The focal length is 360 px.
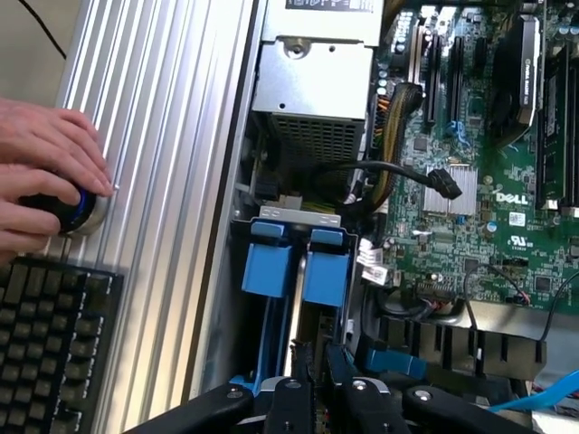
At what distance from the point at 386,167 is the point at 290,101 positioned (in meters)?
0.085

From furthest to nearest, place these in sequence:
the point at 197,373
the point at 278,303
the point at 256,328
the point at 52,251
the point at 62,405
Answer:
the point at 52,251
the point at 62,405
the point at 256,328
the point at 278,303
the point at 197,373

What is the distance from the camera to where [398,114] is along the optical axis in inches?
10.03

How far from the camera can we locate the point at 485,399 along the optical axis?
22.0cm

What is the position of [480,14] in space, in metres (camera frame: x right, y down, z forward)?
(0.191, -0.205, 0.350)

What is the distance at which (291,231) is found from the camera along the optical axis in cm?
19.9

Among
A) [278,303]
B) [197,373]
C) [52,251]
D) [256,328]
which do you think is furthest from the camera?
[52,251]

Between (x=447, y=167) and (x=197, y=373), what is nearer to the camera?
(x=197, y=373)

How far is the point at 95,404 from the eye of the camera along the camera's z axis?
1.112ft

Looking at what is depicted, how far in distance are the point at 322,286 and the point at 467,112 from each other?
252 mm

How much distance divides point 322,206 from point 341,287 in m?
0.091

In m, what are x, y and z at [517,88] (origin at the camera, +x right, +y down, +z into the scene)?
(0.173, -0.100, 0.265)

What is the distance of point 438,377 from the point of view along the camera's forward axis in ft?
0.743

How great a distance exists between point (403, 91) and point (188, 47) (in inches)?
10.66

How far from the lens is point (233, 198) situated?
0.192 meters

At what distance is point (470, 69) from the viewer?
1.119 ft

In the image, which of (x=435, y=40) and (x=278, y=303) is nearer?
(x=278, y=303)

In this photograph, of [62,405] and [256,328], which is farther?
[62,405]

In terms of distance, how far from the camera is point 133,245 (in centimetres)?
37.3

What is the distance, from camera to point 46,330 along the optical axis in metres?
0.327

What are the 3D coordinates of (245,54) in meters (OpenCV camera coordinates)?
(-0.024, -0.094, 0.200)

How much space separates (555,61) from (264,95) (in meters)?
0.285

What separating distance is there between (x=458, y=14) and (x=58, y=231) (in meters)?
0.444
